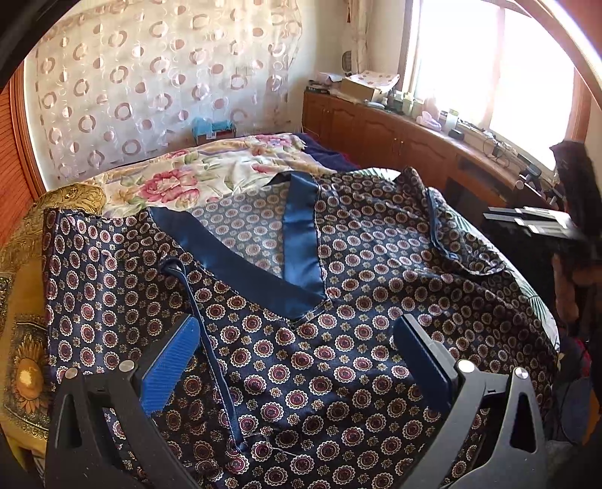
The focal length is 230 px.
Q1. Which is nearest the camera out of the surface at <146, 137> and the surface at <205, 350>? Format: JSON
A1. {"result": "surface at <205, 350>"}

Q2. How far into the scene is the surface at <467, 275>, counting from the camera, in cm? Format: JSON
A2. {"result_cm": 20.8}

Q3. How far do you reckon the surface at <417, 328> is from the surface at <467, 275>, in cm? Format: JSON
A3. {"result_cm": 18.8}

Q4. Work out which of the surface at <388, 220> and the surface at <272, 87> is closer to the camera. Format: JSON
A4. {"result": "surface at <388, 220>"}

